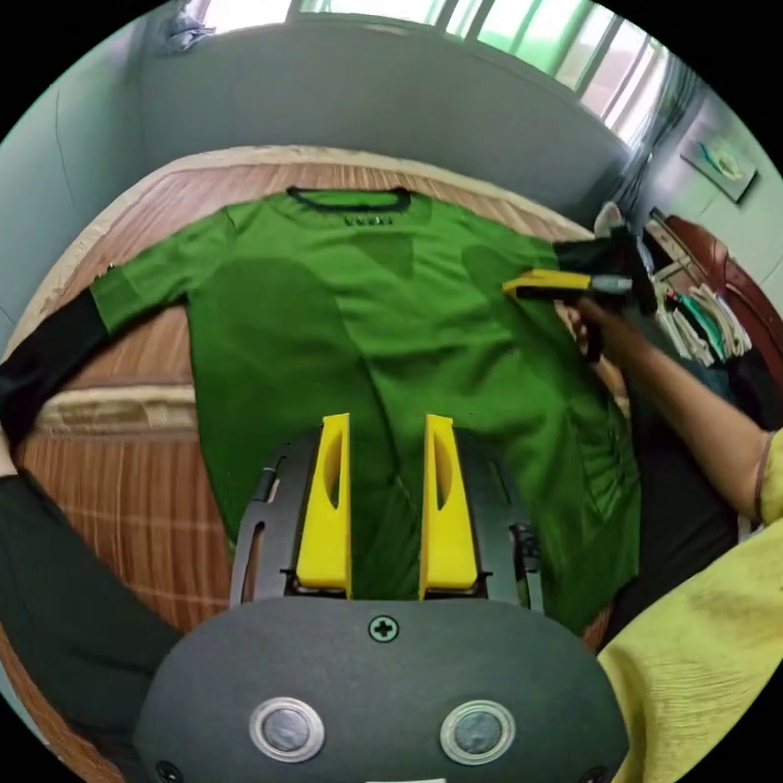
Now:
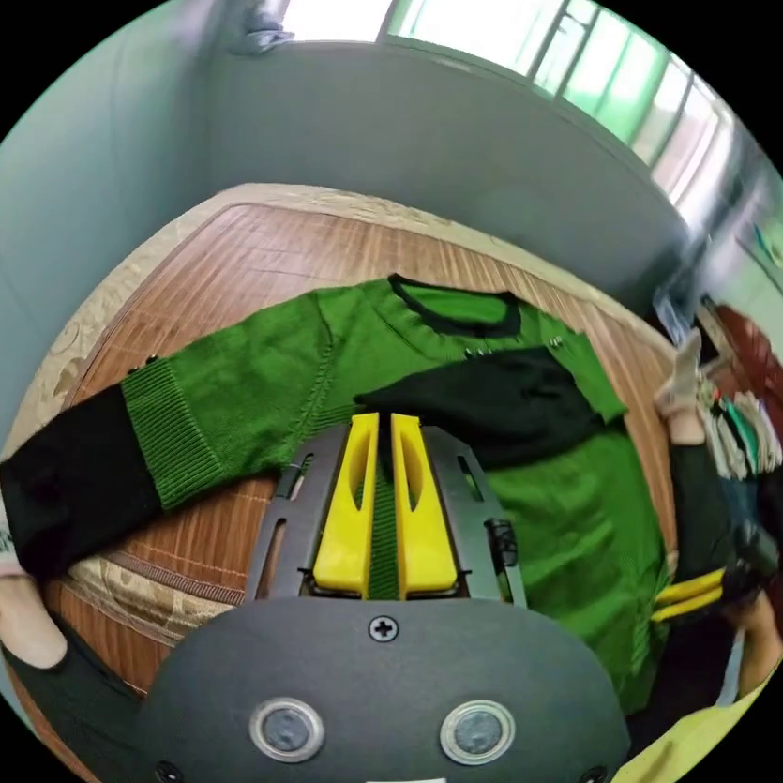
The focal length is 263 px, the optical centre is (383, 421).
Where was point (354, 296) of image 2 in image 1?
[257, 204]
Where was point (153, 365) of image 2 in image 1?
[111, 270]
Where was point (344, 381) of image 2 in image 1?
[243, 248]
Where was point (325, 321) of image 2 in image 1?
[231, 219]
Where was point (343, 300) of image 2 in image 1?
[247, 207]
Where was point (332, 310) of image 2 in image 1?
[237, 213]
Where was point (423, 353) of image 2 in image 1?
[308, 227]
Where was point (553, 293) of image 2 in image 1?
[459, 192]
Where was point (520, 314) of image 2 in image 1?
[412, 201]
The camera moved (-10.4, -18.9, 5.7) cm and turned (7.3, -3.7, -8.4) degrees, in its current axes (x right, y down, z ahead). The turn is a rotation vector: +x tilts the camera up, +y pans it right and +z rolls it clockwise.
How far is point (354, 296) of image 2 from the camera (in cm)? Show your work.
In image 1: (257, 204)
Lens distortion: too large to triangulate
Depth ≈ 34.1 cm
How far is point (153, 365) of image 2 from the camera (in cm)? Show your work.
In image 1: (111, 270)
Lens distortion: too large to triangulate
Depth ≈ 22.1 cm
